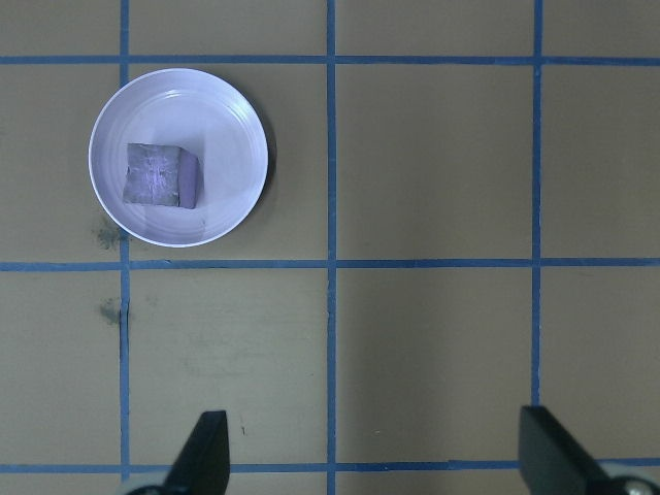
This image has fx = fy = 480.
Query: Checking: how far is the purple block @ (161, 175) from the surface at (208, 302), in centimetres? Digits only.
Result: 15.6
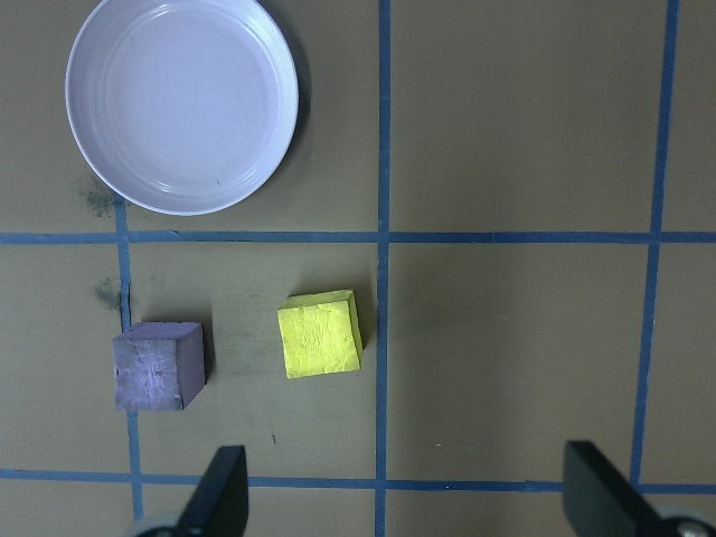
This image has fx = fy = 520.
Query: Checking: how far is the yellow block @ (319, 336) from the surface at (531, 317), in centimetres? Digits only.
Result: 19.5
